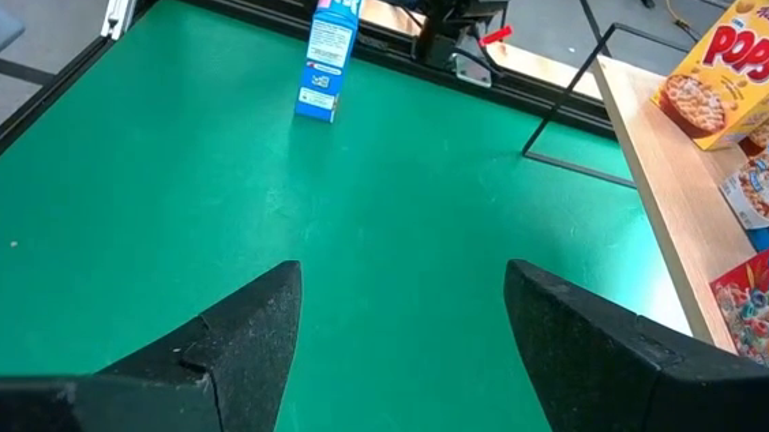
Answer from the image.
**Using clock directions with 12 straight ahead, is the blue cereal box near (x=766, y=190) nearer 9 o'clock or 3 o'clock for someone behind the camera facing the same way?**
3 o'clock

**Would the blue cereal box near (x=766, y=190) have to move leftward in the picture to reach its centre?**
yes

